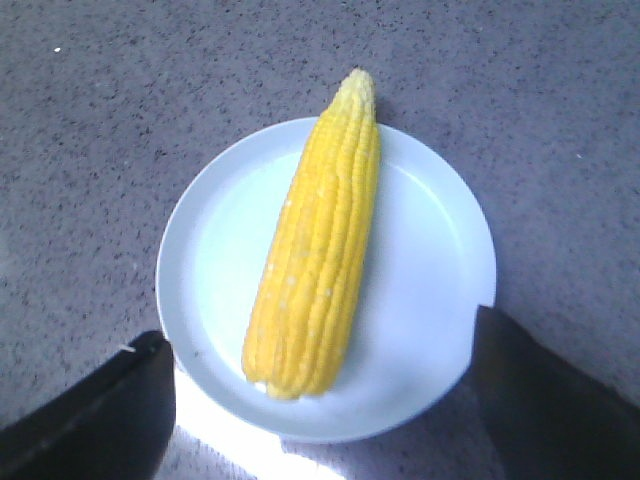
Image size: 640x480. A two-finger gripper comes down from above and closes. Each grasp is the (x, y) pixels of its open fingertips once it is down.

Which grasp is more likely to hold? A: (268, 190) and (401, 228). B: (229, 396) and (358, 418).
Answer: A

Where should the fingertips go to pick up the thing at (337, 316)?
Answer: [[268, 215], [388, 243]]

